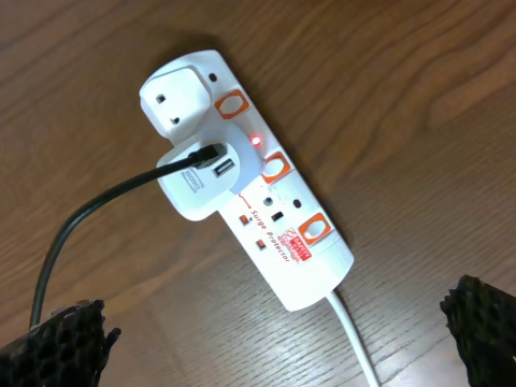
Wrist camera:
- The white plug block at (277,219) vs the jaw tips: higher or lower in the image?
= Higher
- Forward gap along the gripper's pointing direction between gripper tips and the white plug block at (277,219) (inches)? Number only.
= 6.1
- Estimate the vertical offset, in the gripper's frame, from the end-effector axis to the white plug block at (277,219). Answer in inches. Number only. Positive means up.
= -2.1
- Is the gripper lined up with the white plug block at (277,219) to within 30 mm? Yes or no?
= No
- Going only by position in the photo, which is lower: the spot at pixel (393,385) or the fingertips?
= The spot at pixel (393,385)
